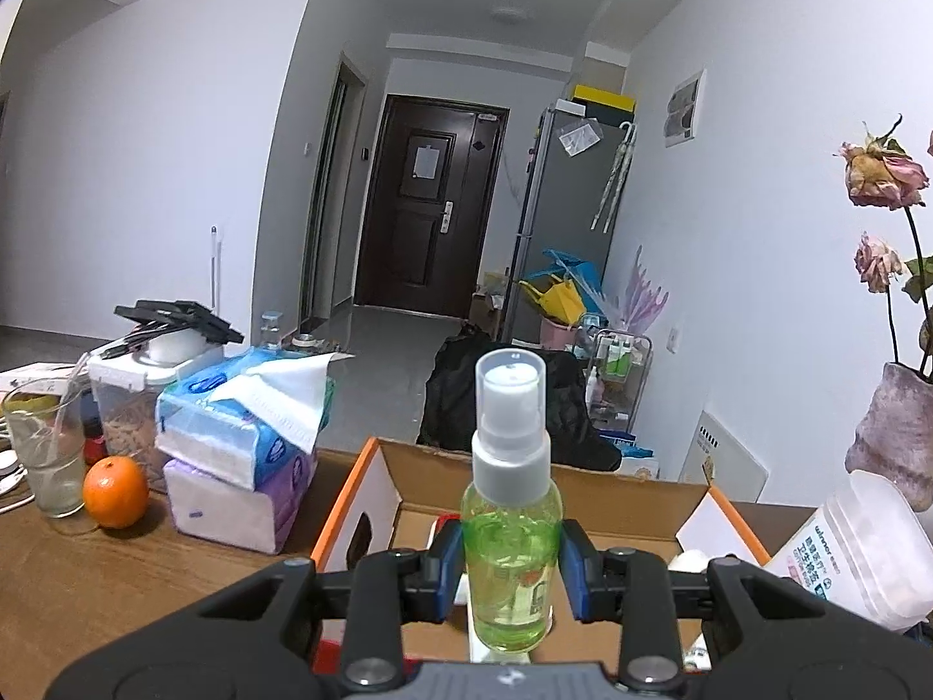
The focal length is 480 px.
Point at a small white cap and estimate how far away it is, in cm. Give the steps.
Location: (510, 440)
Endpoints: (507, 349), (513, 506)
Size in the image = sqrt((513 - 507)**2 + (506 - 349)**2) = 157 px
Real size ~ 4.1 cm
Depth = focal length * real size / size in the image = 480 * 4.1 / 157 = 12.5 cm
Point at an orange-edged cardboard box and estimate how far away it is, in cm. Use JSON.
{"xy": [399, 487], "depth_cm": 43.4}
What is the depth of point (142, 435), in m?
0.340
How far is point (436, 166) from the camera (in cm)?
410.4
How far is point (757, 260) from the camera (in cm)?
126.2
